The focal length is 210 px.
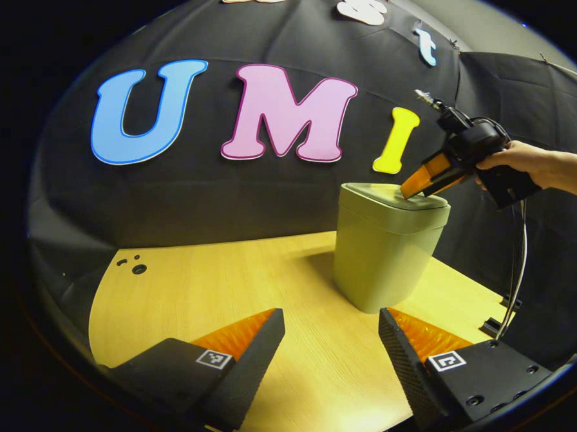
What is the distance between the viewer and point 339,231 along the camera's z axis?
0.461 m

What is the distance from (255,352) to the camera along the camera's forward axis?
8.8cm

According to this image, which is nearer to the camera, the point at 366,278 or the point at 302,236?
the point at 366,278

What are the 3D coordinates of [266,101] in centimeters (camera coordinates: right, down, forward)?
(-7.0, -32.3, 44.4)

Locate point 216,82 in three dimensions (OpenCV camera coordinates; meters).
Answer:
(-0.197, -0.357, 0.376)

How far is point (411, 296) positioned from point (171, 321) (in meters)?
0.591

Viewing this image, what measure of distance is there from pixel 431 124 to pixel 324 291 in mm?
818

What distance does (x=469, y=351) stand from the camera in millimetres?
44

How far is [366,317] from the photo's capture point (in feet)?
1.241

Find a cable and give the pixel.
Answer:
(525,249)

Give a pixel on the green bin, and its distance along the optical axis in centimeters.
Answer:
(386, 253), 32.9 centimeters

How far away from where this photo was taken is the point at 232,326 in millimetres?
116

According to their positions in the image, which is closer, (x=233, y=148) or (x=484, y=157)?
(x=484, y=157)

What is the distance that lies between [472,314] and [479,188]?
0.701 m

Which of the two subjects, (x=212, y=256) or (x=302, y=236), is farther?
(x=302, y=236)

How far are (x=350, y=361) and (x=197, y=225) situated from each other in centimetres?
56.4

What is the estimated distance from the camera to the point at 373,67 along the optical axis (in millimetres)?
438

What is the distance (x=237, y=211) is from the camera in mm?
608

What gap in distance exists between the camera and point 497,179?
0.483 feet
